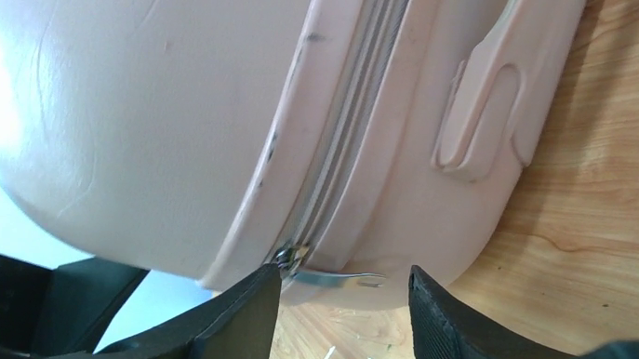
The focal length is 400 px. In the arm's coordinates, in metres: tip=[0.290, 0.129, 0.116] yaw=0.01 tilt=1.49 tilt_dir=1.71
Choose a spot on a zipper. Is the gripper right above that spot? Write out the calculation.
Zipper: pixel (334, 183)
Spot straight below the gripper: (519, 322)
Offset right in the picture: about 0.013 m (measured in the arm's xy plane; from this camera angle, the point appears left of the landing spot)
Offset up in the picture: about 0.028 m
Picture right, in the arm's axes = (cos(yaw), sin(yaw)) = (cos(0.01), sin(0.01)) = (1.000, 0.010)
Picture up, in the arm's axes = (-sin(yaw), cos(yaw)) = (-0.010, 1.000)
Move = offset right * picture right + offset up * picture up = 0.013 * (1.000, 0.010) + 0.028 * (-0.010, 1.000) = (0.013, 0.028) m
Target = tip + move = (0.290, 0.129) + (0.013, 0.028) = (0.303, 0.157) m
Length of the move = sqrt(0.013^2 + 0.028^2) = 0.031 m
Lined up (within 0.02 m)? 0.031 >= 0.02, so no
